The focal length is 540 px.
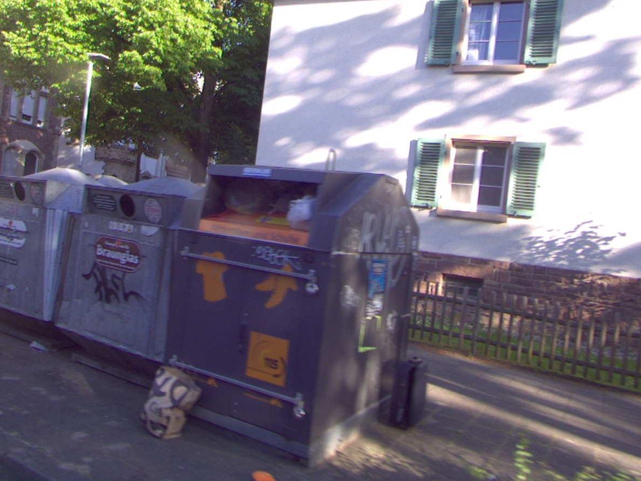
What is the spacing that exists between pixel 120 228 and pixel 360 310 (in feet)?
6.70

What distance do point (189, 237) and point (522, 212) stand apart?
318 inches

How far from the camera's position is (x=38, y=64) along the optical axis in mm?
14038

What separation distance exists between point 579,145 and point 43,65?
42.5 feet

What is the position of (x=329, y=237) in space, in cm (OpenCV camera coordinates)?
(5, -2, 312)

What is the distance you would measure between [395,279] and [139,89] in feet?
52.5

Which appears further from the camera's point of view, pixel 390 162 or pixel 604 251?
pixel 390 162

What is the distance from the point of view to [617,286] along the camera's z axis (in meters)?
9.63

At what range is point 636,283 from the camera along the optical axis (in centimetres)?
953

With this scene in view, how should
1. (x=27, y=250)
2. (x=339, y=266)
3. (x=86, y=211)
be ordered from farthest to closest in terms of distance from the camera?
1. (x=27, y=250)
2. (x=86, y=211)
3. (x=339, y=266)

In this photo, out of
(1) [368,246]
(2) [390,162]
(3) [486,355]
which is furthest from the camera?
(2) [390,162]

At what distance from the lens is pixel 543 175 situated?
1004 centimetres

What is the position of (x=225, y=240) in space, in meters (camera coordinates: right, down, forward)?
(-0.62, 0.00, 3.45)

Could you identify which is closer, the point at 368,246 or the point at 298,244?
the point at 298,244

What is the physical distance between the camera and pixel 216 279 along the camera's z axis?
11.5 ft

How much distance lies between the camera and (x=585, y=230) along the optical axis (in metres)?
9.88

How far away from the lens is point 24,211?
485cm

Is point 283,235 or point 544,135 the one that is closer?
point 283,235

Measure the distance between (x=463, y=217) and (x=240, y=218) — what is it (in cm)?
766

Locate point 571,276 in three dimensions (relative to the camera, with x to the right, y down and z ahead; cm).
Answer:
(456, 62, 989)

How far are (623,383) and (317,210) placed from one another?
16.2ft

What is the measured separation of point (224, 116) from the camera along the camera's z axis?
18949 mm

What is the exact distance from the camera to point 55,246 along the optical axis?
4.63m
